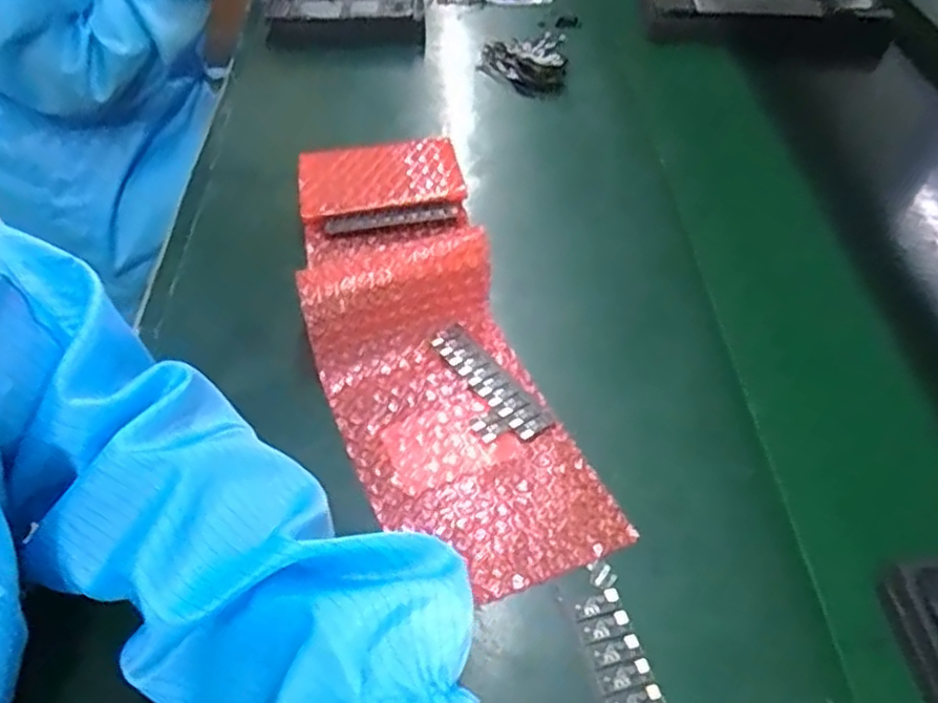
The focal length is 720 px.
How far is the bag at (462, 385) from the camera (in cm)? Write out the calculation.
Endpoints: (327, 149), (536, 586)
Actual size: about 31.0 cm
Size in the image = sqrt((536 - 327)^2 + (586 - 149)^2) = 484 px
Distance from the camera = focal length * actual size / size in the image = 720 * 31.0 / 484 = 46.1 cm
